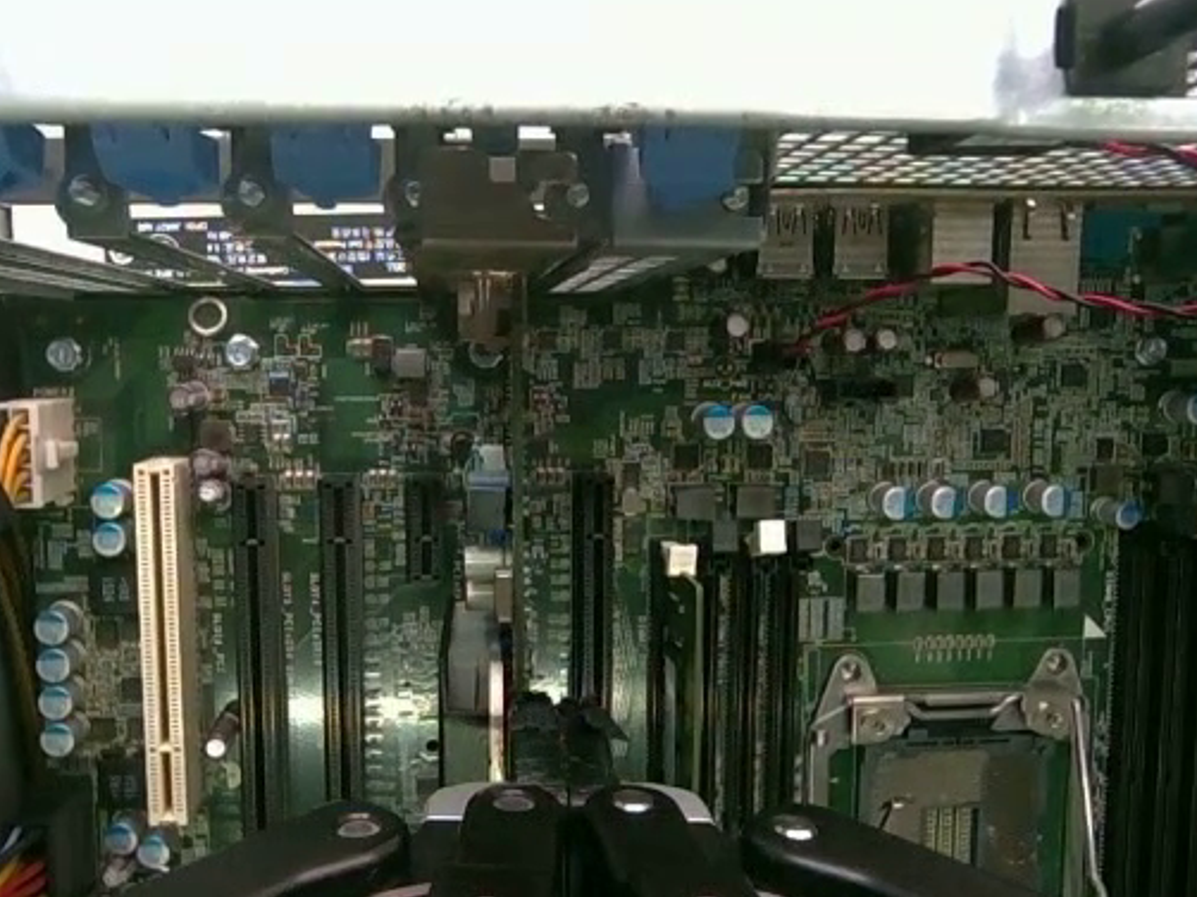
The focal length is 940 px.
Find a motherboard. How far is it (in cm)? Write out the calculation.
Pixel: (785, 526)
Edge pixels: (37, 551), (1140, 583)
Apparent size = √((1140 - 37)² + (583 - 551)²) = 1103 px
Physical size ≈ 27.7 cm
Distance = focal length × physical size / apparent size = 940 × 27.7 / 1103 = 23.6 cm
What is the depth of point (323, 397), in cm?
22.7
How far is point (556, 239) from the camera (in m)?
0.119
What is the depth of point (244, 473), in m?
0.226
